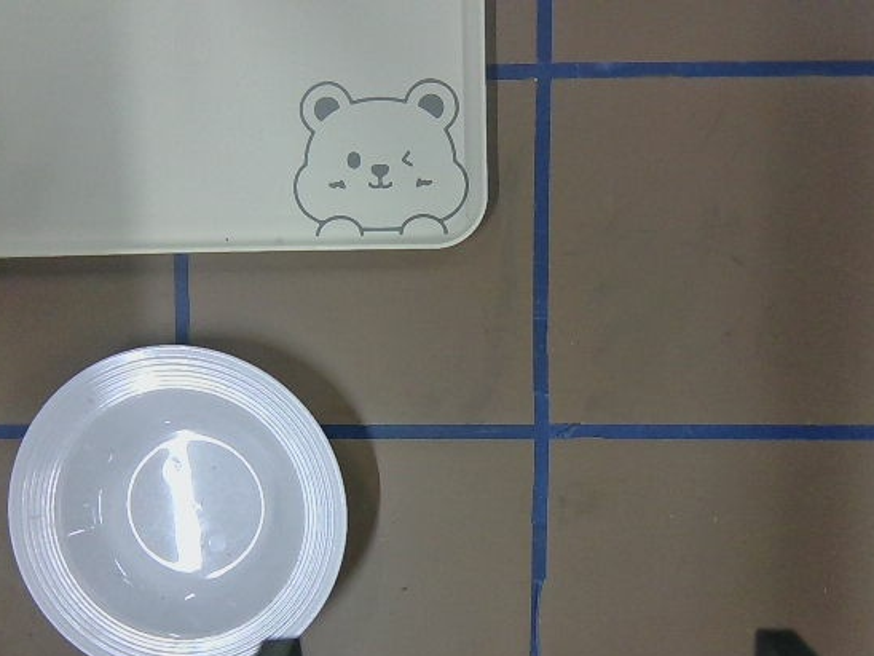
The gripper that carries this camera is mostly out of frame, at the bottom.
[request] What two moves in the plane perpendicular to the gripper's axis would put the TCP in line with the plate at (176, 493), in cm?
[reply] Left 21.3cm, down 5.6cm.
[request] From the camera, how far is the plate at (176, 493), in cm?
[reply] ~50.7cm.
